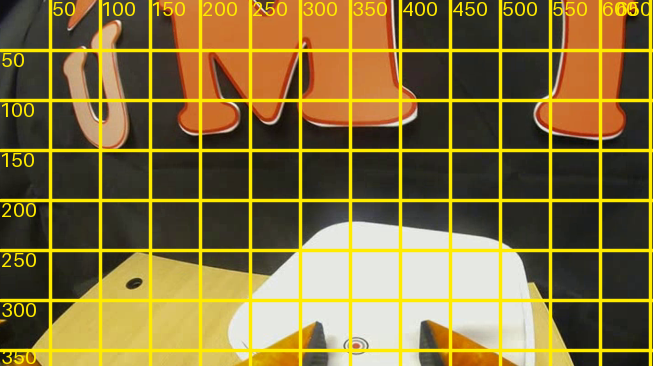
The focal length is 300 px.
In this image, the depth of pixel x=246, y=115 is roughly 0.370 meters.
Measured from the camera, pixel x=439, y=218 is 0.394 meters away.
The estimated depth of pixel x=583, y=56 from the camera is 0.212 meters.
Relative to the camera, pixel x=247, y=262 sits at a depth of 0.563 meters.
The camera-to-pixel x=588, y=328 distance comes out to 0.359 meters.
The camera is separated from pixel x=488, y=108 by 0.292 meters.
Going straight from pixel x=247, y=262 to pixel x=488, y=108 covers 0.525 meters.
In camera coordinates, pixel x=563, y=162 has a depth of 0.293 meters.
